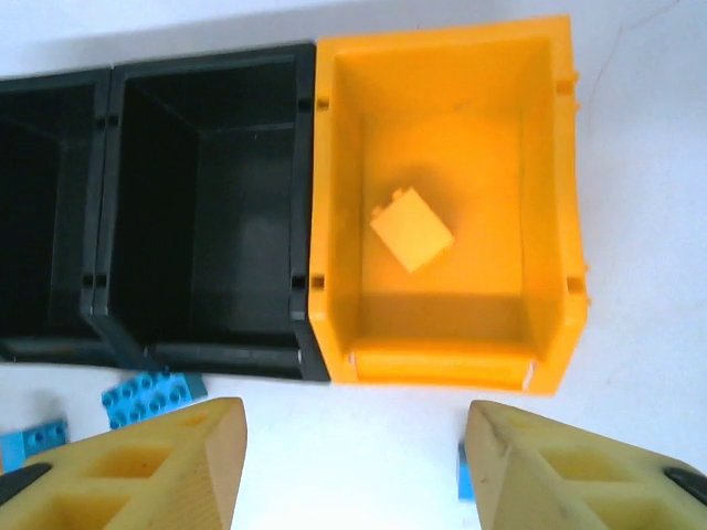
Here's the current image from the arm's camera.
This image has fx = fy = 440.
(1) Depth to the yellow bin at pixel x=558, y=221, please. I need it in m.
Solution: The camera is 0.189 m from the yellow bin at pixel x=558, y=221.
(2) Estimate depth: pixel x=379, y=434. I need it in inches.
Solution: I'd estimate 10.7 in.
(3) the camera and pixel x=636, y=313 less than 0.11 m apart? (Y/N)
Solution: N
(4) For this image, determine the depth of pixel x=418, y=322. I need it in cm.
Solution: I'd say 26.9 cm.
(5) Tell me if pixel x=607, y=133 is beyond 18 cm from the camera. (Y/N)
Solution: Y
